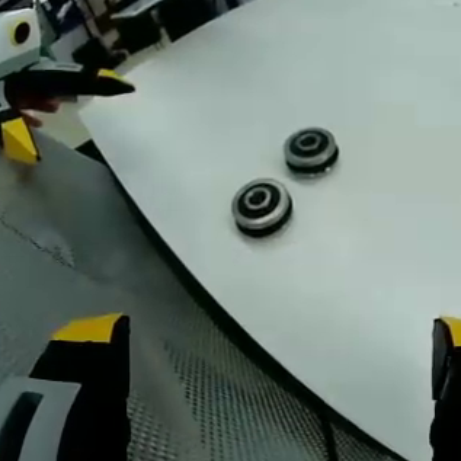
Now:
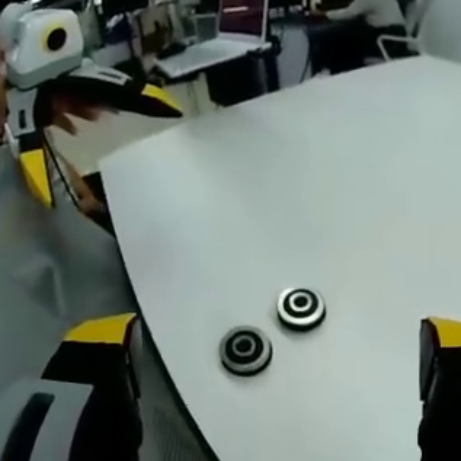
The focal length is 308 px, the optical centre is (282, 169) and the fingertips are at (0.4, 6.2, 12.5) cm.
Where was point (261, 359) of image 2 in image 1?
[279, 210]
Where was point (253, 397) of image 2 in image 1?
[274, 262]
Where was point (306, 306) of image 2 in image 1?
[314, 144]
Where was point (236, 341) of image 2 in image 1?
[248, 195]
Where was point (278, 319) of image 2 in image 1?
[288, 166]
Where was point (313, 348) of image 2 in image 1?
[329, 197]
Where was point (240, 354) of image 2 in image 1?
[255, 207]
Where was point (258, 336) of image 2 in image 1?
[271, 185]
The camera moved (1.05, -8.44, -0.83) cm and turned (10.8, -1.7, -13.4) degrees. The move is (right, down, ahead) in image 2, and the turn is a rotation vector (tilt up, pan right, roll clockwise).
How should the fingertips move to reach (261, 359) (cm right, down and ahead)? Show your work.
Same point in image 1: (279, 210)
Lens distortion: too large to triangulate
Depth by eye ≈ 20.7 cm
Right of the camera ≈ -1.6 cm
Down from the camera ≈ 14.8 cm
From the fingertips = (right, down, depth) - fingertips = (-1.6, 14.8, 20.7) - (0.4, 6.2, 12.5) = (-2.0, 8.6, 8.2) cm
Between the fingers? no
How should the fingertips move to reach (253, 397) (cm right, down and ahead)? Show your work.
Same point in image 1: (274, 262)
Lens distortion: too large to triangulate
Depth by eye ≈ 19.2 cm
Right of the camera ≈ -2.2 cm
Down from the camera ≈ 17.9 cm
From the fingertips = (right, down, depth) - fingertips = (-2.2, 17.9, 19.2) - (0.4, 6.2, 12.5) = (-2.6, 11.7, 6.7) cm
Between the fingers? no
